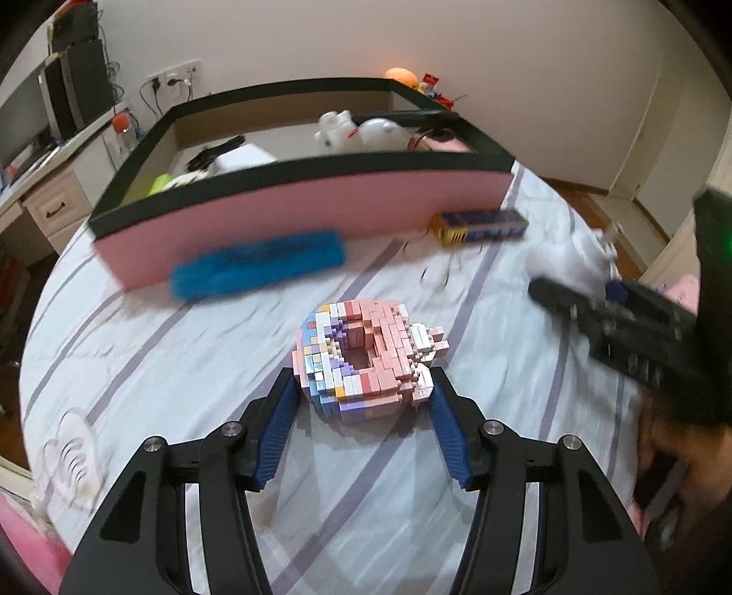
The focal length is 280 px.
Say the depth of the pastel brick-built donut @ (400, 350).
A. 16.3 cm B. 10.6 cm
B
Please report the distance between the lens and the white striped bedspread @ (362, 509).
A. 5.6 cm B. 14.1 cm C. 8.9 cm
C
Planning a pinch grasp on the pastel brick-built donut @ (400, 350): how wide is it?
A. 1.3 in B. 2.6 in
B
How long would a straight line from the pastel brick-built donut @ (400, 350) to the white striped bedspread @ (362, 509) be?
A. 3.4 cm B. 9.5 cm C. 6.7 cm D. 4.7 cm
C
